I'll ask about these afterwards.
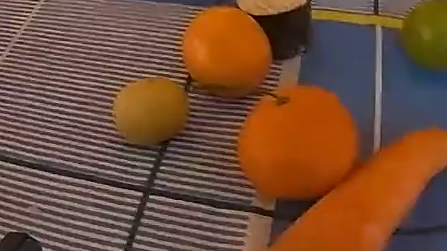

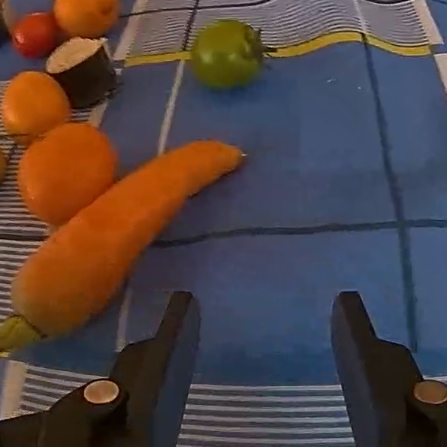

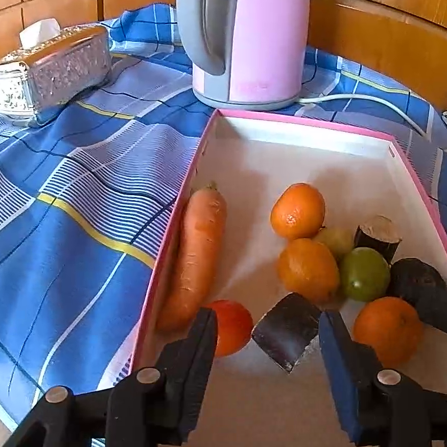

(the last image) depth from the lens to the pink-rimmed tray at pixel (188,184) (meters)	0.211
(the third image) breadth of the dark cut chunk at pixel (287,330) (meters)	0.032
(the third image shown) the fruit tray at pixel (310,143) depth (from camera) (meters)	0.301
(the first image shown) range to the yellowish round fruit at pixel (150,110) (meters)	0.176
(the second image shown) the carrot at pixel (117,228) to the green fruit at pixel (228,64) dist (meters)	0.086
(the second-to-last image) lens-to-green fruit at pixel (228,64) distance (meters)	0.191
